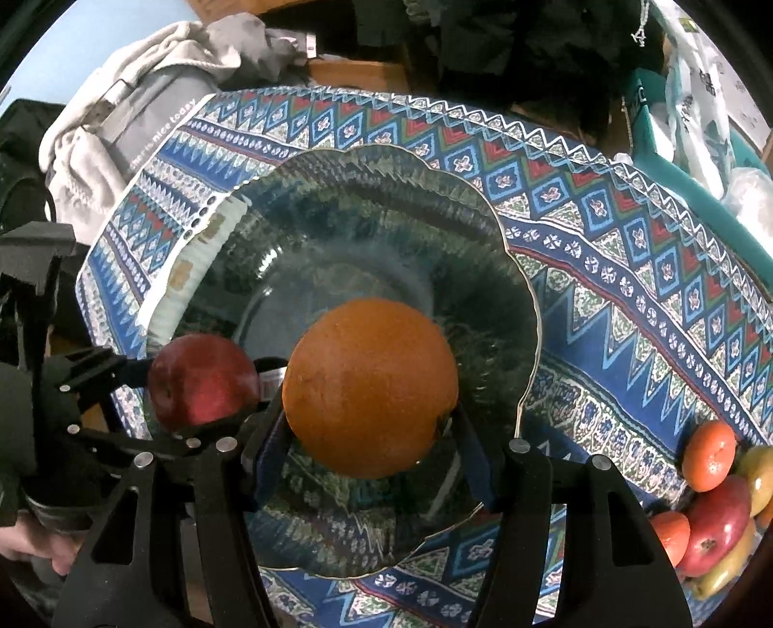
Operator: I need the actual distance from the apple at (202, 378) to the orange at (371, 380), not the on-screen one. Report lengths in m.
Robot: ~0.105 m.
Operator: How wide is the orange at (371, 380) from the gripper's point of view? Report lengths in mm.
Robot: ~53 mm.
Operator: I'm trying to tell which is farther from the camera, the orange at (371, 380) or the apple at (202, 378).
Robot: The apple.
